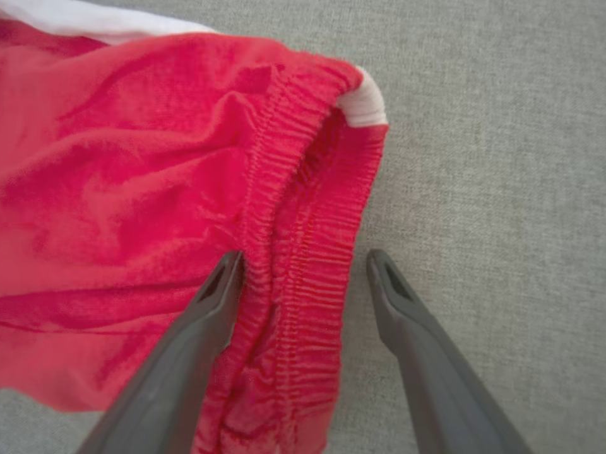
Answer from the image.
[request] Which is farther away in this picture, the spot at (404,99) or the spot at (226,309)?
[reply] the spot at (404,99)
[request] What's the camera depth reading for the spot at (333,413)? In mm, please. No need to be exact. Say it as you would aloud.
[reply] ninety-seven millimetres
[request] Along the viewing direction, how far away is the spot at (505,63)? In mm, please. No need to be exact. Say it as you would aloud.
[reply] one hundred ten millimetres
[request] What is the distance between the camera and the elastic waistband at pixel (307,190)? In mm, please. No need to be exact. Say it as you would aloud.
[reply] one hundred one millimetres
